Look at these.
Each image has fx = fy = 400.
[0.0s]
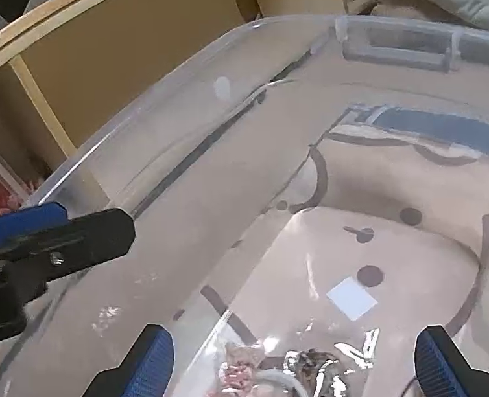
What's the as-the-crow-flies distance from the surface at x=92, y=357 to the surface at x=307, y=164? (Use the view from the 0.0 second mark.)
About 325 mm
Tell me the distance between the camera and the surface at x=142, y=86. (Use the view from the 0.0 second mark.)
About 781 mm
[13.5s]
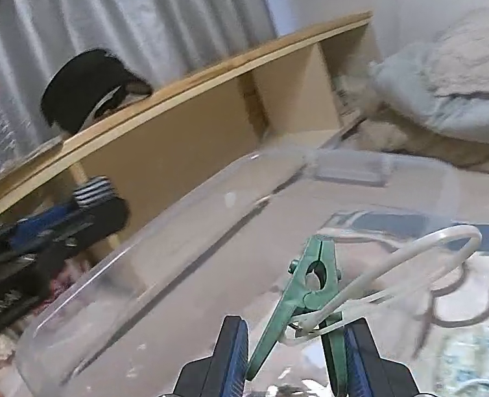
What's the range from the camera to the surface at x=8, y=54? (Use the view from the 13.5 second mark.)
About 734 mm
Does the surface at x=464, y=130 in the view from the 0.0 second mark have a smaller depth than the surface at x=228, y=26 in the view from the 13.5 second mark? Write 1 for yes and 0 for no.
1
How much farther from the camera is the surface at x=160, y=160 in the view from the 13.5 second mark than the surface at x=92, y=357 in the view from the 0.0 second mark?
574 mm
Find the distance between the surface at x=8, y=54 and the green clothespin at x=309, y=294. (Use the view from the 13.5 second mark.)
About 894 mm
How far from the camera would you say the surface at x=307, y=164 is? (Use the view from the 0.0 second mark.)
About 466 mm
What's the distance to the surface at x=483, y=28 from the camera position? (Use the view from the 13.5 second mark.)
About 703 mm
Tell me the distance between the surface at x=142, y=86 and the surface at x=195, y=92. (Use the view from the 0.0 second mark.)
About 545 mm
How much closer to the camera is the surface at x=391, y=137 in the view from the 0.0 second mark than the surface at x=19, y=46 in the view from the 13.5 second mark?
291 mm
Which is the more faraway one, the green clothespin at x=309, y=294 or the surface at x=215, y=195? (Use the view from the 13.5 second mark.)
The surface at x=215, y=195
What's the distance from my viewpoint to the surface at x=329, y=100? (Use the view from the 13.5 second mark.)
About 1025 mm
